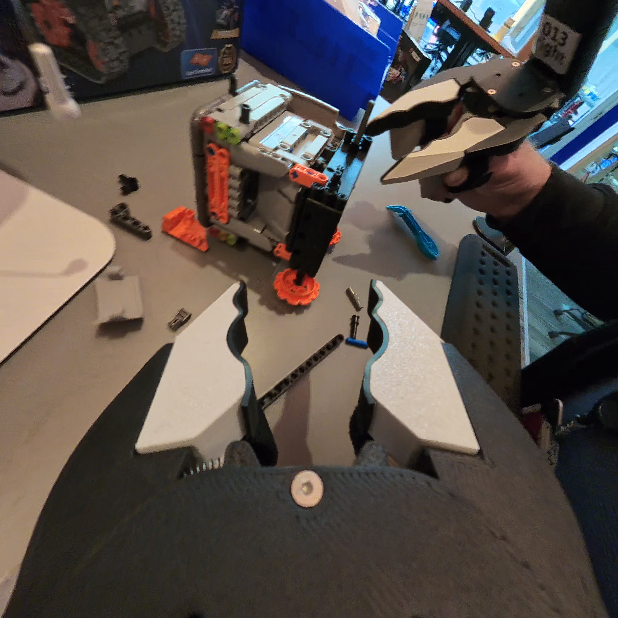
true distance the partly built brick model at (267, 173) to the blue pin at (356, 342): 153 mm
true distance the grey table at (67, 384) to the long black beam at (301, 368): 144 mm
true distance point (22, 291) to point (610, 148): 4737 mm
true distance point (571, 370) to point (13, 327): 423 mm
true distance point (543, 300) to point (546, 581): 3457 mm
the long black beam at (301, 368) vs the partly built brick model at (267, 173) depth delta: 39 mm
